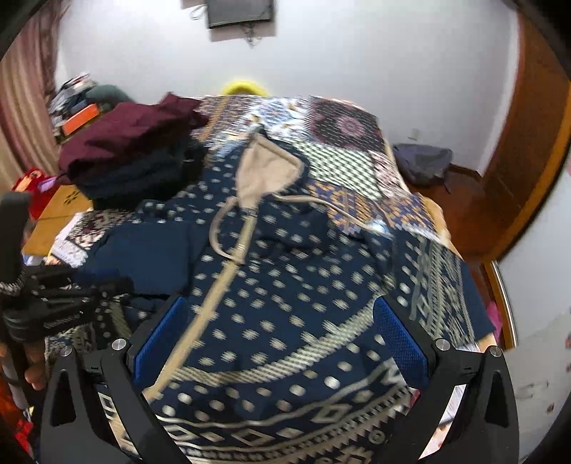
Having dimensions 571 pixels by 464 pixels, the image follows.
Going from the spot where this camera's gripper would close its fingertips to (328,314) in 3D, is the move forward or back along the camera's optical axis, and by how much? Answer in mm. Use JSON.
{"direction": "forward", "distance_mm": 71}

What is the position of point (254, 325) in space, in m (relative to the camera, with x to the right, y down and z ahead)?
(-0.024, 0.089, 0.208)

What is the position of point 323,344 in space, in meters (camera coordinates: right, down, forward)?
(0.038, 0.093, 0.171)

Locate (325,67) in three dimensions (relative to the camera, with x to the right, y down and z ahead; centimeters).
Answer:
(28.2, -103.8, 104.2)

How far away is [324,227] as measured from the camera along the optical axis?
0.299m

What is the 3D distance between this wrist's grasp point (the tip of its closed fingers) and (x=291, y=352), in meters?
0.077

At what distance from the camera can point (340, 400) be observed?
0.130 m

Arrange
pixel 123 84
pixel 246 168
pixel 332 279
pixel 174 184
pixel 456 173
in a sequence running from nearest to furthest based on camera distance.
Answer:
pixel 332 279 < pixel 174 184 < pixel 246 168 < pixel 123 84 < pixel 456 173

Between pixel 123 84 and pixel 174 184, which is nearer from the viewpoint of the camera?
pixel 174 184

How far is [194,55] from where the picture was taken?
3.215ft

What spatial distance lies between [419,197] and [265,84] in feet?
4.119

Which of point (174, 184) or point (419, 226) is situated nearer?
point (419, 226)

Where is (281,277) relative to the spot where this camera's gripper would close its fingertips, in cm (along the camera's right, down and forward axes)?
(0.1, 1.4, 14.0)

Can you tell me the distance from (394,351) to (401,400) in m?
0.105

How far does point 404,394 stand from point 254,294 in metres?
0.191

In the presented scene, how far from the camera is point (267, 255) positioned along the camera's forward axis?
0.985 ft

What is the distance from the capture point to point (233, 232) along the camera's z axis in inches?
12.87

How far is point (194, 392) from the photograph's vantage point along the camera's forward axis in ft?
0.455

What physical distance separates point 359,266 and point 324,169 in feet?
0.999

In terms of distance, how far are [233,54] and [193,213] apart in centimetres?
127.5

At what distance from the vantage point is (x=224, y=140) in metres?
0.528

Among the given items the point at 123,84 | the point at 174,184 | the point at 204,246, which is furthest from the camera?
the point at 123,84

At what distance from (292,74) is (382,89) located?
0.598m

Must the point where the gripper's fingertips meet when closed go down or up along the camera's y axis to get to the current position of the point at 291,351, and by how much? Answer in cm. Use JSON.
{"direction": "down", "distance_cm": 6.3}

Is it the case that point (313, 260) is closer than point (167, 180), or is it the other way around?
point (313, 260)

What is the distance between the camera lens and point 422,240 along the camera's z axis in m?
0.242

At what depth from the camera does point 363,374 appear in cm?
14.0
